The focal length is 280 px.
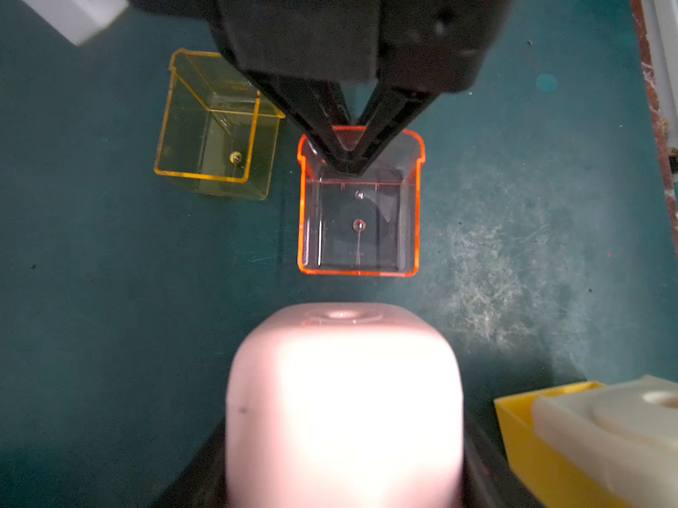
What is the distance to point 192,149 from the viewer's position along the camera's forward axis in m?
0.163

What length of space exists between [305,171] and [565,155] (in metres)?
0.139

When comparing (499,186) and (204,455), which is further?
(499,186)

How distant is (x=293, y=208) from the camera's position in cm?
15.4

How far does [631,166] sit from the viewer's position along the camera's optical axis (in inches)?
5.64

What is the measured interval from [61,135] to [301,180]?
15.0 cm

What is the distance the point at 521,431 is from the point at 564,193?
0.364 ft

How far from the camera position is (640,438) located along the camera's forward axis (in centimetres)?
6.7

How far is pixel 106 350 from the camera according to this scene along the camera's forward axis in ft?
0.493

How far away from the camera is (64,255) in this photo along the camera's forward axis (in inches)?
6.29

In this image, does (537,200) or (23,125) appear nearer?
(537,200)

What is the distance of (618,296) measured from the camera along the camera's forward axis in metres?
0.135

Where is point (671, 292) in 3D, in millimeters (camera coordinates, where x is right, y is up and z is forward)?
(163, -18, 133)

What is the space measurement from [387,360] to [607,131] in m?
0.179

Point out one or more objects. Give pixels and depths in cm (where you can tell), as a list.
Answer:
- tray (358, 229): 14.6 cm
- pink sharpener (345, 409)

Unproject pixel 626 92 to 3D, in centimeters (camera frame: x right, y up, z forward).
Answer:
(16.0, 8.4, 14.9)

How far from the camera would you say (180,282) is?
0.153 metres
